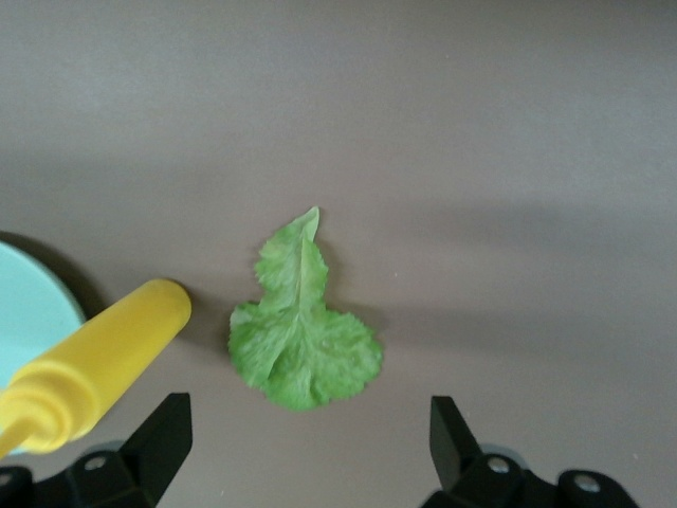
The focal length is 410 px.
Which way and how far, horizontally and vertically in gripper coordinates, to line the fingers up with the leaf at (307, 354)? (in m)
The in-plane displacement from the gripper axis to the leaf at (307, 354) amounts to 0.015 m to the left and 0.039 m down.
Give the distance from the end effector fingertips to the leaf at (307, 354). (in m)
The leaf at (307, 354) sits 0.171 m from the gripper's fingertips.
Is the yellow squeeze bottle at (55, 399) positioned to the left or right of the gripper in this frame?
To line up with the yellow squeeze bottle at (55, 399), the gripper must shift left.
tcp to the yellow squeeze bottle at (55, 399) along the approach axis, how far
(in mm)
The gripper's remaining advance to be level with the yellow squeeze bottle at (55, 399) is 32 mm.
